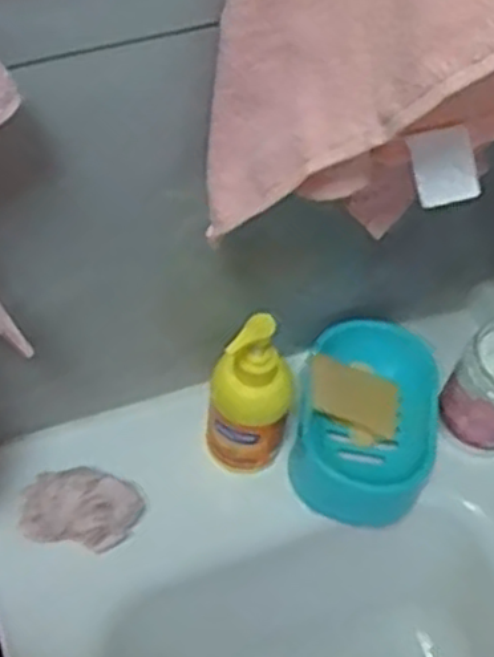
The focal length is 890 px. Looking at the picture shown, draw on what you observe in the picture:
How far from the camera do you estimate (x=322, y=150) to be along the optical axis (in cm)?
45.1

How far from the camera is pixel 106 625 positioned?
2.200ft

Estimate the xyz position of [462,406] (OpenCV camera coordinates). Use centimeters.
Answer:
(17.4, 6.3, 73.1)

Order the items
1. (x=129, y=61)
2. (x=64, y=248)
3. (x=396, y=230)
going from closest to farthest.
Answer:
1. (x=129, y=61)
2. (x=64, y=248)
3. (x=396, y=230)

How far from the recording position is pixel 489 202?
724mm

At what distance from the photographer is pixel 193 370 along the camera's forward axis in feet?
2.488

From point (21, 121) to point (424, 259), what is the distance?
404mm

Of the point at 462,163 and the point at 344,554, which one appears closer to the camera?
the point at 462,163

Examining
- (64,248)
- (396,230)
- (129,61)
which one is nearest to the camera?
(129,61)

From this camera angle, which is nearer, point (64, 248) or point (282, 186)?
point (282, 186)

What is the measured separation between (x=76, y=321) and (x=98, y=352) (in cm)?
5.7

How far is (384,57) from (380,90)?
0.017 metres

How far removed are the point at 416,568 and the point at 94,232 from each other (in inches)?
16.33

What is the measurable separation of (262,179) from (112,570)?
0.362 metres

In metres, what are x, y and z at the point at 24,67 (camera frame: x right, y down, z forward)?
(-0.106, -0.125, 0.422)

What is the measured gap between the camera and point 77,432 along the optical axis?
73.6 cm

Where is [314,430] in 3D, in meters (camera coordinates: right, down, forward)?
(0.055, 0.084, 0.734)

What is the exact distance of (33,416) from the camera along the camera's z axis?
0.716m

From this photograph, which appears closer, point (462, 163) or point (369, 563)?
point (462, 163)

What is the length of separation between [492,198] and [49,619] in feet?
1.544

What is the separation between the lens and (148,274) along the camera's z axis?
60.5cm

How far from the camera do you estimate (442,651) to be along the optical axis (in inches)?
29.80

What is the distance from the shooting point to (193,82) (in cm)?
48.5
